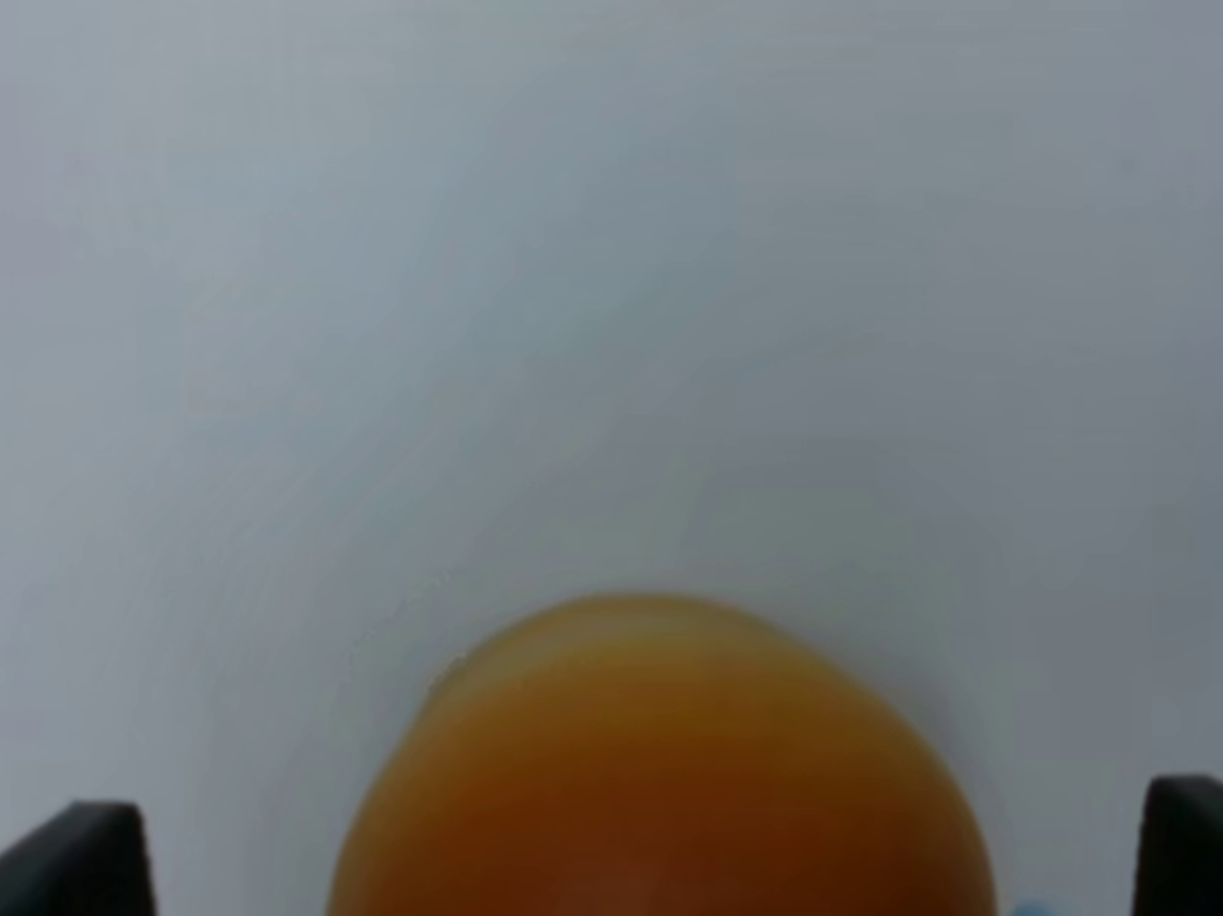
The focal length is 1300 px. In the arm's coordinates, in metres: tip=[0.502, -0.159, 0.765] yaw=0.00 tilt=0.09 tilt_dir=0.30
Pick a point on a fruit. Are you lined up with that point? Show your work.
Fruit: pixel (653, 830)
Going straight down, the gripper lands at: (644, 861)
Error right in the image ≈ 0.000 m
Error up in the image ≈ 0.004 m
Image right, in the arm's axes = (cos(yaw), sin(yaw)) = (cos(0.00), sin(0.00)) = (1.000, 0.000)
Image up, in the arm's axes = (-sin(yaw), cos(yaw)) = (0.000, 1.000)
Move = error right · image right + error up · image up = 0.000 · (1.000, 0.000) + 0.004 · (0.000, 1.000) = (0.000, 0.004) m
Goal = tip + move = (0.502, -0.159) + (0.000, 0.004) = (0.502, -0.155) m
Length of the move = √(0.000² + 0.004²) = 0.004 m
Lined up (within 0.02 m)? 0.004 < 0.02, so yes
